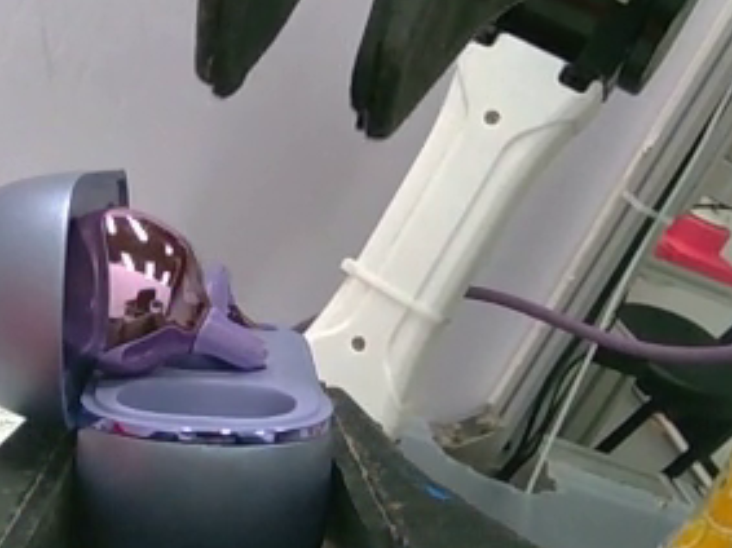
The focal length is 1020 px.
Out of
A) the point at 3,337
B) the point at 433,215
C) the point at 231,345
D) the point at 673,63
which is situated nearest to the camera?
the point at 3,337

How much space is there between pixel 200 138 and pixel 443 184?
302 millimetres

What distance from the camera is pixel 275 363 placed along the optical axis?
4.89 inches

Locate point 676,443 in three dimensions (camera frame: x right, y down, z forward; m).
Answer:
(0.619, 0.343, 2.155)

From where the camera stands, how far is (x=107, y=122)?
2.333 feet

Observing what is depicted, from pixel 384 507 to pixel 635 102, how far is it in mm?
728

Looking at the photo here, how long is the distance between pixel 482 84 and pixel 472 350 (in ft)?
1.346

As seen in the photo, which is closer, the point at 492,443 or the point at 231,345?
the point at 231,345

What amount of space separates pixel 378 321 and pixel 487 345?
15.18 inches

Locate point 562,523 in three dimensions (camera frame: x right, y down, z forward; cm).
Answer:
(15.2, 19.7, 82.7)

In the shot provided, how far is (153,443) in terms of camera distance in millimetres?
97

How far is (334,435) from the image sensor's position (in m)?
0.119

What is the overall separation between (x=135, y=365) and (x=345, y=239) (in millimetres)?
679

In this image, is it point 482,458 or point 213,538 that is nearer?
point 213,538

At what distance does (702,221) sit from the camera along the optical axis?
5.008 feet

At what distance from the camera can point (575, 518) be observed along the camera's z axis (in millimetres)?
847

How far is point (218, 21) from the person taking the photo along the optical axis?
0.338 feet

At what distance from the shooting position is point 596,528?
0.844m

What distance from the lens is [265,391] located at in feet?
0.370

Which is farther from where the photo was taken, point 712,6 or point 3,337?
point 712,6

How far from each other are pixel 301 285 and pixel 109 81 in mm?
217

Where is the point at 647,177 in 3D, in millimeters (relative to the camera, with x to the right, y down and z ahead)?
(206, -72, 790)

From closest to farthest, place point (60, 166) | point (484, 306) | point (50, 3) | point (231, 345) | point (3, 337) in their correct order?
1. point (3, 337)
2. point (231, 345)
3. point (50, 3)
4. point (60, 166)
5. point (484, 306)
